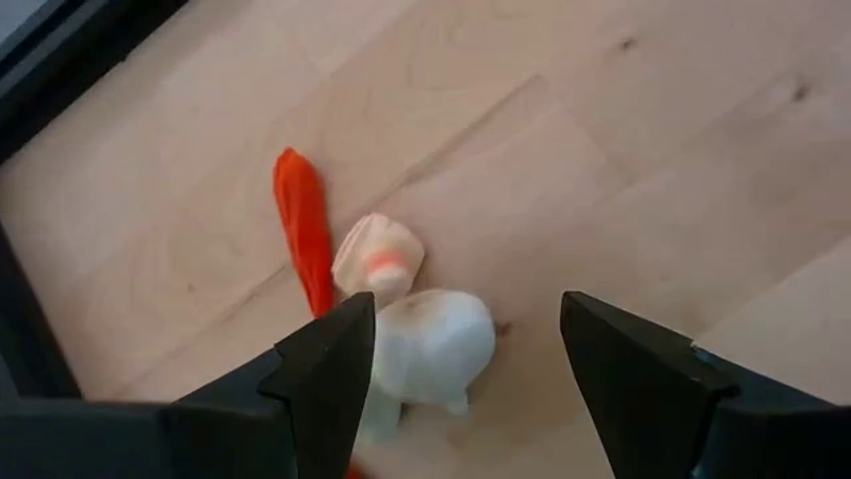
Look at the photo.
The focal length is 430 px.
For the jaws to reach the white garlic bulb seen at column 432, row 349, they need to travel 9 millimeters left, 15 millimeters down and 9 millimeters forward.
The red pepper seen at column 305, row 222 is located 67 millimeters from the end effector's fingertips.
